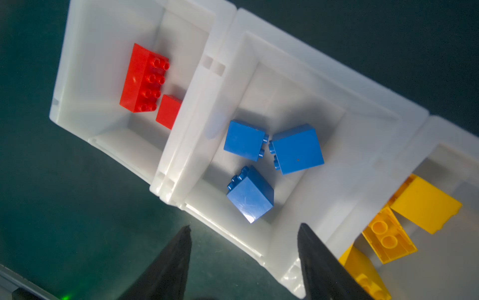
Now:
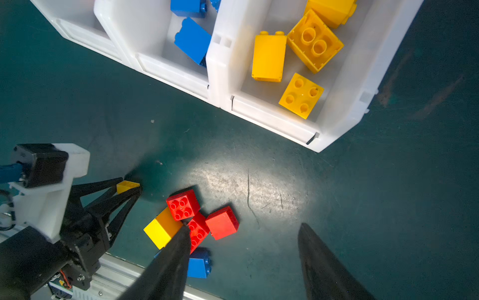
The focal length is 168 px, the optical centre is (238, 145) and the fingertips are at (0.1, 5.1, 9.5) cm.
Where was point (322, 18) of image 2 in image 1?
[398, 218]
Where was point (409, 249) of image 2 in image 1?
out of view
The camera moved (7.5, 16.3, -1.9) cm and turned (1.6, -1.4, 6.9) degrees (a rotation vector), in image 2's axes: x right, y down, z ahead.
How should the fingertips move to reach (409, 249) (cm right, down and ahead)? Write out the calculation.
Match in image 1: out of view, so can't triangulate
Depth by eye: about 20.7 cm
Right of the camera: about 21.1 cm
Down from the camera: about 12.1 cm
Offset = (right, down, depth) - fingertips = (21.1, 12.1, 20.7) - (0.1, 5.1, 9.5) = (21.0, 7.0, 11.2) cm
If I closed now, would that point be between the fingertips? no
